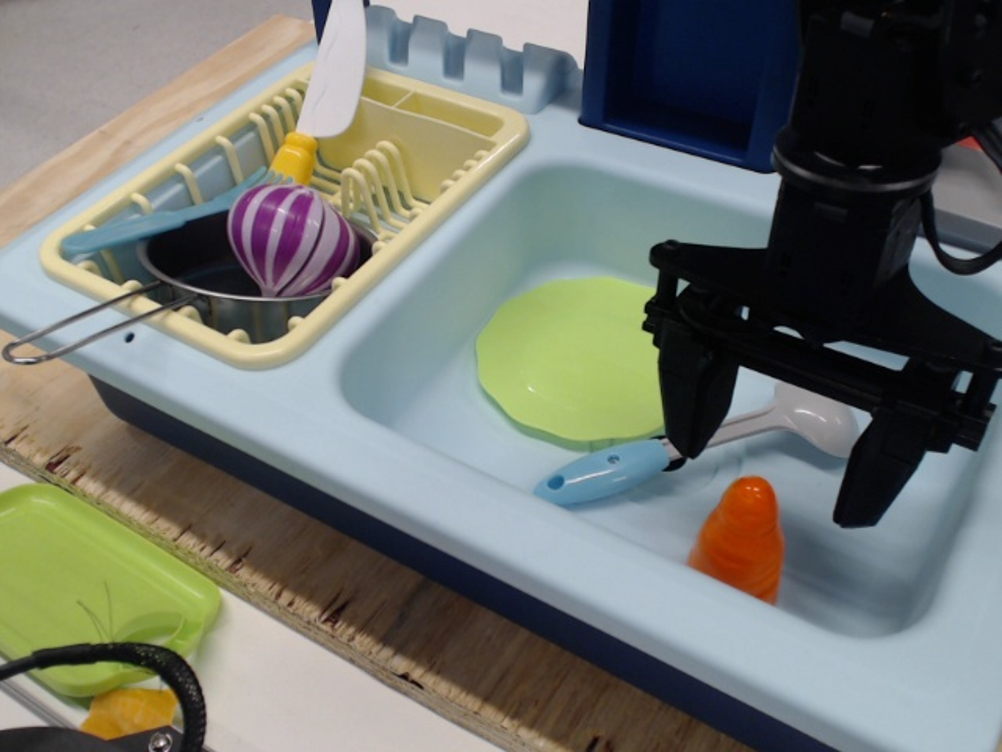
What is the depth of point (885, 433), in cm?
25.6
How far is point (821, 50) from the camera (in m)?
0.222
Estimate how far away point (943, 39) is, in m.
0.200
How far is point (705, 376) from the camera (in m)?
0.288
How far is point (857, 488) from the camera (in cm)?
27.2
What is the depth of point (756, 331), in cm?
28.2
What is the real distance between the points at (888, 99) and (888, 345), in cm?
6.6
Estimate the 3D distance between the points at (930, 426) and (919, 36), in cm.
10.0
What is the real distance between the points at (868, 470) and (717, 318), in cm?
6.1
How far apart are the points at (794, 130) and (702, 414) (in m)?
0.097
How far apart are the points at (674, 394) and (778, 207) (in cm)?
7.1
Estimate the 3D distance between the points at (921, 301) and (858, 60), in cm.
7.8
